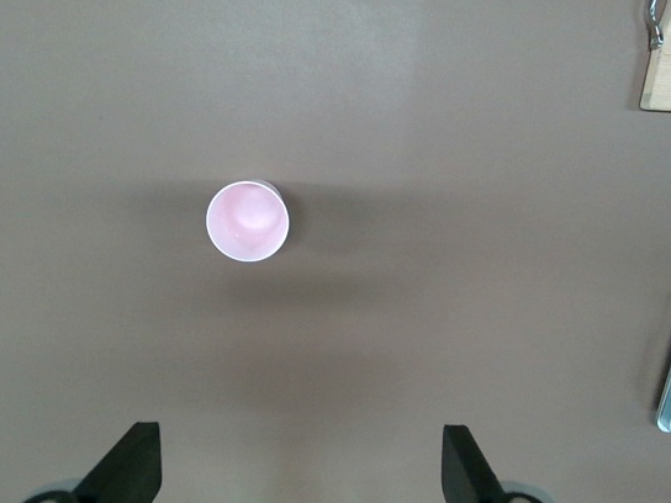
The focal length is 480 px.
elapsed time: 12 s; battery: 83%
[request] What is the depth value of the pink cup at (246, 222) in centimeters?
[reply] about 51.8cm
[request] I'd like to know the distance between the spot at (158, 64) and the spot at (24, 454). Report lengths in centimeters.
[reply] about 50.8cm
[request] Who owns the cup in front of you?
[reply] I can't tell from the photo who owns it.
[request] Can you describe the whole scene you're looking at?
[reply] I'm looking down at a mostly bare, grey-beige surface with a light pink, round-rimmed cup standing on it and soft shadows around it. Two dark gripper fingers reach in from the bottom edge. At the right edge, a pale wooden-looking piece with a metal part and a shiny, rounded object are only partly in view.
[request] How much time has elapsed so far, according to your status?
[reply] 12 seconds have elapsed.
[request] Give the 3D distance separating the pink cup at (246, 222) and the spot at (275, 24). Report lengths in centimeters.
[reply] about 20.2cm
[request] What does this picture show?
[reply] It shows a pale pink cup seen from above on a plain greyish surface, with my two dark gripper fingers at the bottom edge.
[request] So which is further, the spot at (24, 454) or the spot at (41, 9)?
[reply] the spot at (24, 454)
